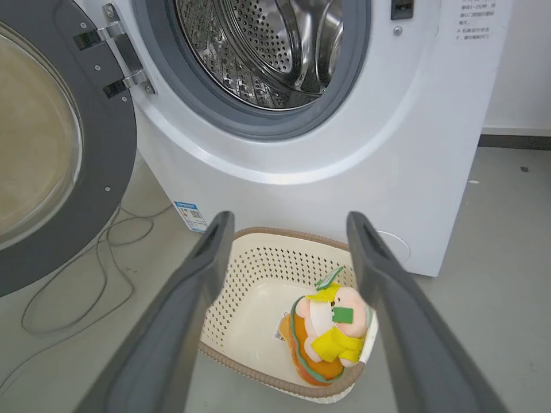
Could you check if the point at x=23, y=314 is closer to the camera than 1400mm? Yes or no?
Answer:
Yes.
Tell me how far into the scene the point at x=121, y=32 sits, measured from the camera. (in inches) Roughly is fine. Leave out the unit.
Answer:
17
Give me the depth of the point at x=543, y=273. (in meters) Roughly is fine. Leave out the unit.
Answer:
0.52
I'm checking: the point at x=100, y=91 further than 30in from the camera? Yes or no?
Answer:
No.
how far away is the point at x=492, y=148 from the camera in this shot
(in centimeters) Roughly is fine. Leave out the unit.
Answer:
81
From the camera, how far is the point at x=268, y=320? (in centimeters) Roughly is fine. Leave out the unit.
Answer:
57
